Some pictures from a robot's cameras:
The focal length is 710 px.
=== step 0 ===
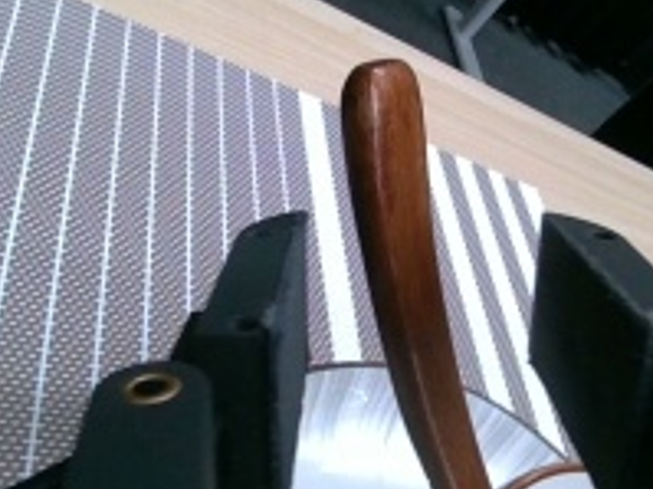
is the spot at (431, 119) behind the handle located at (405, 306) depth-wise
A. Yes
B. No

A

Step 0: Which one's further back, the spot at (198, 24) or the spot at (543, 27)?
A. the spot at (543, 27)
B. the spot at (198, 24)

A

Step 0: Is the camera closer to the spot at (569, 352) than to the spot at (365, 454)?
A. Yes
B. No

A

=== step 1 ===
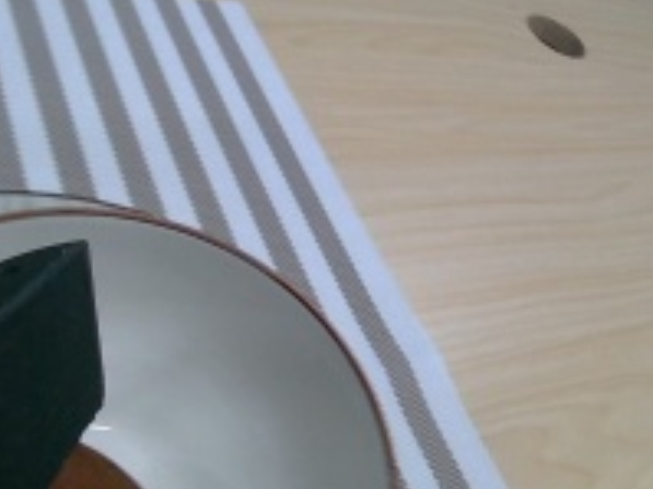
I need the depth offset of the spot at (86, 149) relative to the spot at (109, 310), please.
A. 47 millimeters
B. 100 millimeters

B

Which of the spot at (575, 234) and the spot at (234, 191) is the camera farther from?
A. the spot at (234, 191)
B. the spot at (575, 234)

B

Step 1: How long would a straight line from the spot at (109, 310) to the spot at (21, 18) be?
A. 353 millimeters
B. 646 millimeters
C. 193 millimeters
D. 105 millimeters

C

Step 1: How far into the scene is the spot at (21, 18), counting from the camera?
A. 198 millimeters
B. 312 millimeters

B

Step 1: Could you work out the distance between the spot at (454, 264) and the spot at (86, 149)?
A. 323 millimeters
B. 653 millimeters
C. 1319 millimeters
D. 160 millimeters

D

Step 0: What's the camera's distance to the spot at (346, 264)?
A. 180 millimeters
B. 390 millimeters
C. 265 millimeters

C

